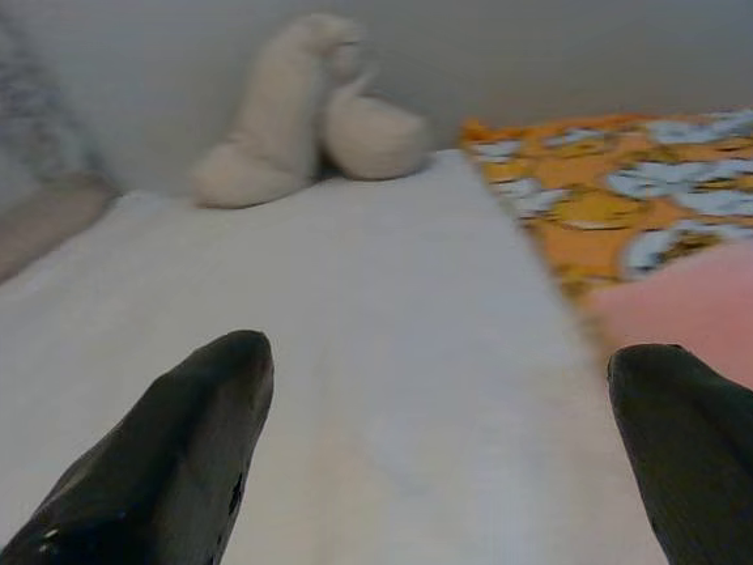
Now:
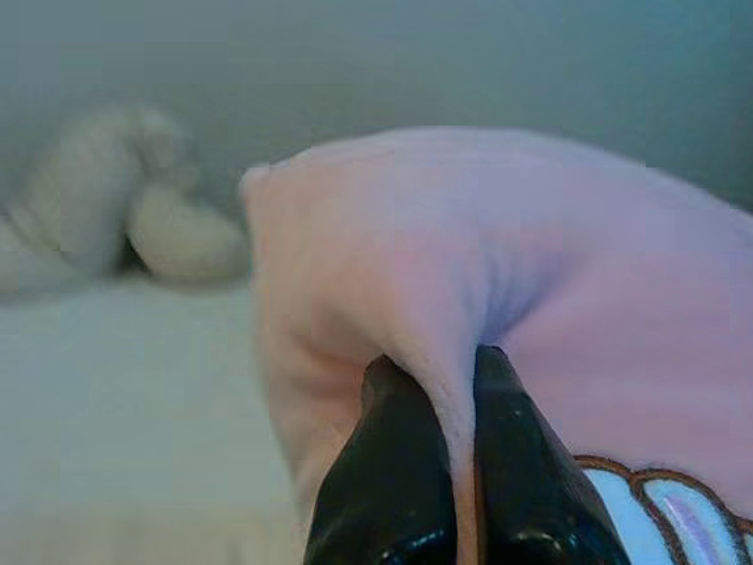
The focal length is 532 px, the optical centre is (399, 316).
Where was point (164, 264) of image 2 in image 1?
[358, 161]
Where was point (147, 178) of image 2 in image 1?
[334, 82]
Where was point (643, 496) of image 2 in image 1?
on the gripper
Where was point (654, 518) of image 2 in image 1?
on the gripper
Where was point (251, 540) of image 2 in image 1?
[508, 338]
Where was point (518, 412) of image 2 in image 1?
on the gripper
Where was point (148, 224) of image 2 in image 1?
[340, 125]
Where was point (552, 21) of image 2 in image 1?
out of view
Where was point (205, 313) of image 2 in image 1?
[404, 196]
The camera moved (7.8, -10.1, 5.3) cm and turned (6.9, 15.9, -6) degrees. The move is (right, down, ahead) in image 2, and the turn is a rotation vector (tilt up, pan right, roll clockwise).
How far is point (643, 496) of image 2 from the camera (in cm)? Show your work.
In image 1: it moves with the camera, so can't triangulate
Depth ≈ 10.2 cm
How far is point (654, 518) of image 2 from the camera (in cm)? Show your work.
In image 1: it moves with the camera, so can't triangulate
Depth ≈ 9.3 cm
